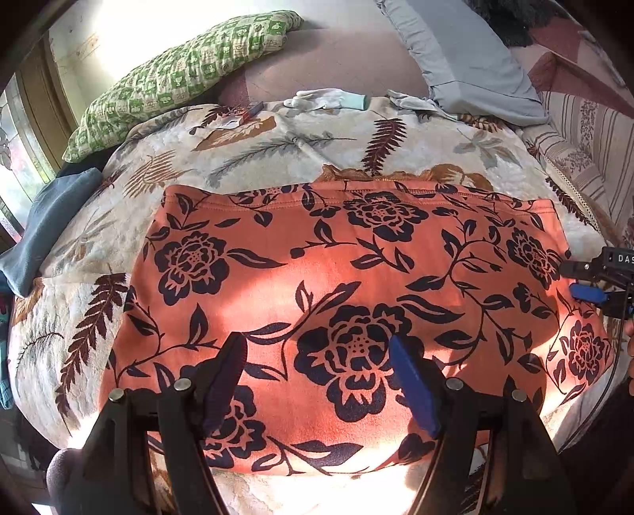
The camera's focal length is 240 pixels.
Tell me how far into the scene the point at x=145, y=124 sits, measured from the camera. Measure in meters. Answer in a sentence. I'd say 0.400 m.
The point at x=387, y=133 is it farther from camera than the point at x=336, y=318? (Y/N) Y
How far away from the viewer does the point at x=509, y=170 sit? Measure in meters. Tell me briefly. About 0.299 m from the camera.
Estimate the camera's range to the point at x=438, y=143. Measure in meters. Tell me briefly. Estimated at 0.343 m.
